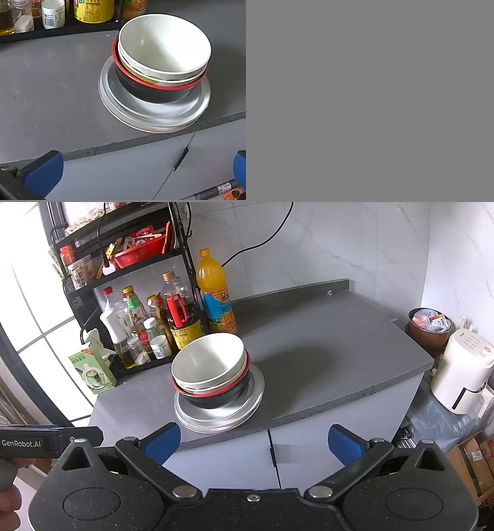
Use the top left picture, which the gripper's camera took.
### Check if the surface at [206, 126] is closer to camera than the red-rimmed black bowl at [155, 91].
no

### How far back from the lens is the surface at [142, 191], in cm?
Maybe 78.6 cm.

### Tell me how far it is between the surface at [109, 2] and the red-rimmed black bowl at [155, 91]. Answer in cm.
Somewhere around 29.2 cm.

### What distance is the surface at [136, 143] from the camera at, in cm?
It's about 48.2 cm away.

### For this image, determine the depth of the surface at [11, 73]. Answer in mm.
Somewhere near 530 mm.

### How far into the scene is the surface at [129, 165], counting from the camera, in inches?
It's 22.7 in away.

